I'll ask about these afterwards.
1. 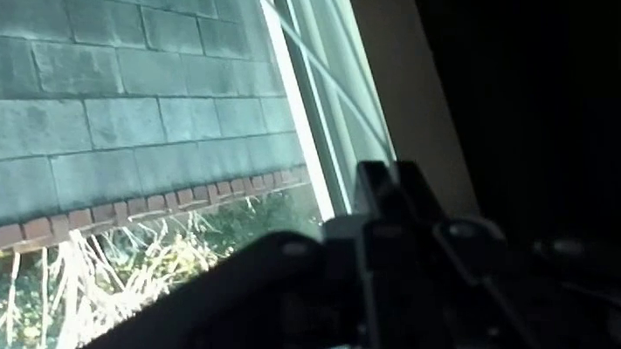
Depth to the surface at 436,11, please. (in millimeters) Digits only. 408
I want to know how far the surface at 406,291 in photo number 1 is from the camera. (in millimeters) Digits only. 102
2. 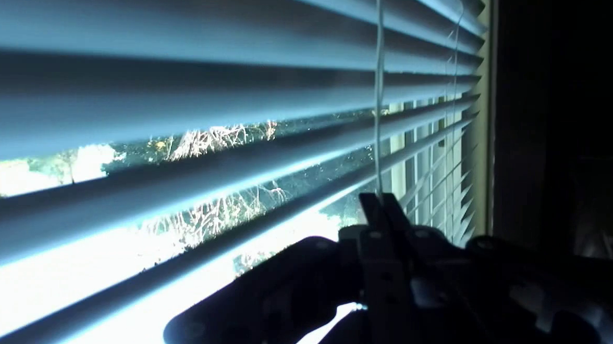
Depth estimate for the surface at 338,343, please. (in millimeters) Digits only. 83
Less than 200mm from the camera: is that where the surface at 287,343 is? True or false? True
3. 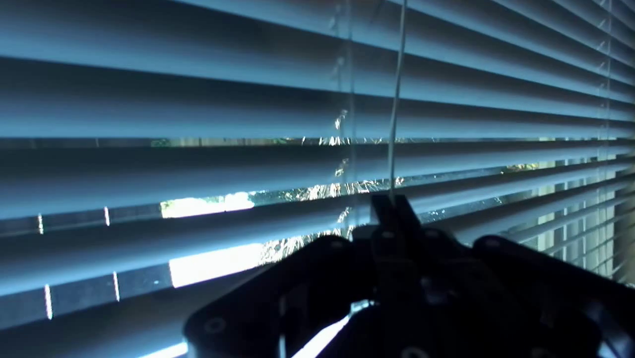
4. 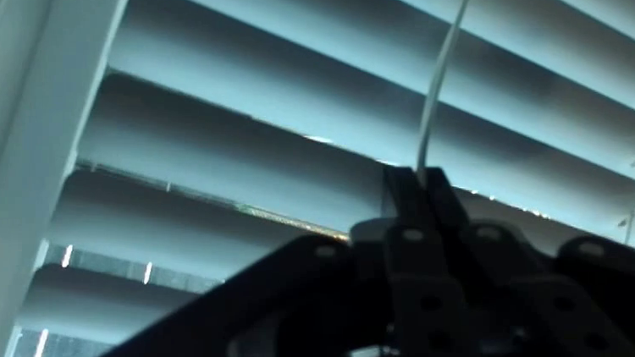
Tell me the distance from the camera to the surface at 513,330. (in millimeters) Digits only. 104
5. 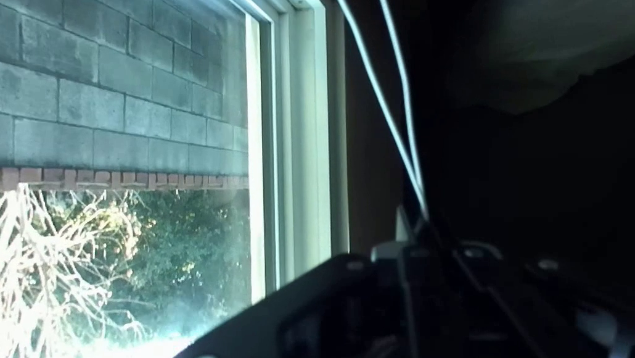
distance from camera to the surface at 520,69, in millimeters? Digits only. 1007
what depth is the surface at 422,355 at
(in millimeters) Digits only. 78
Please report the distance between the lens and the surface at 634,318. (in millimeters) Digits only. 97
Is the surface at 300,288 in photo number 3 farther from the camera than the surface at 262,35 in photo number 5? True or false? False
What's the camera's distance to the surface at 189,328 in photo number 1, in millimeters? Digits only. 97
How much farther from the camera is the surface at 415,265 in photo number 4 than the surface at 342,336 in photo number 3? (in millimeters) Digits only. 33
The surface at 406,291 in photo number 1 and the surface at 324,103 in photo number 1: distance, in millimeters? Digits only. 521
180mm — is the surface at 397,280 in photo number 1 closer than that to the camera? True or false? True
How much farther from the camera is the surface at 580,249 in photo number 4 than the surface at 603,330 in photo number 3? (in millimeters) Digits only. 31
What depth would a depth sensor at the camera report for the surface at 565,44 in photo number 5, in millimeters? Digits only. 897
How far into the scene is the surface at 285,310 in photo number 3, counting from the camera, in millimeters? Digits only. 97
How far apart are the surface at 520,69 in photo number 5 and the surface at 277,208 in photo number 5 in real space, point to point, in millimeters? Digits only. 750
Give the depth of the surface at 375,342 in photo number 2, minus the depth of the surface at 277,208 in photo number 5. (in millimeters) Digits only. -456
